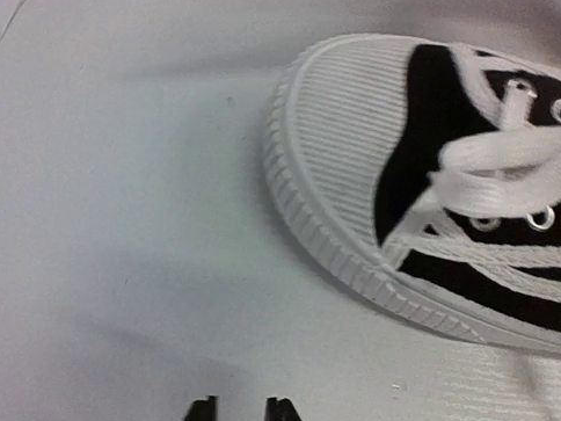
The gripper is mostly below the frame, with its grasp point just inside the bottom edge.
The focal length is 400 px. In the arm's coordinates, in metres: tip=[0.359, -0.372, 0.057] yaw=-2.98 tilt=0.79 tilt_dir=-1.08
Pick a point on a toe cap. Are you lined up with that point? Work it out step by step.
Toe cap: pixel (337, 138)
Spot straight below the gripper: (291, 384)
Offset right in the picture: about 0.026 m
Offset up in the picture: about 0.078 m
Picture right, in the arm's axes = (cos(yaw), sin(yaw)) = (cos(-2.98), sin(-2.98)) = (-0.987, -0.161)
Picture up, in the arm's axes = (-sin(yaw), cos(yaw)) = (0.161, -0.987)
Move = offset right * picture right + offset up * picture up = 0.026 * (-0.987, -0.161) + 0.078 * (0.161, -0.987) = (-0.013, -0.081) m
Goal = tip + move = (0.359, -0.372) + (-0.013, -0.081) = (0.346, -0.453) m
Length of the move = sqrt((-0.013)^2 + (-0.081)^2) = 0.082 m
Lined up (within 0.02 m)? 0.082 >= 0.02, so no
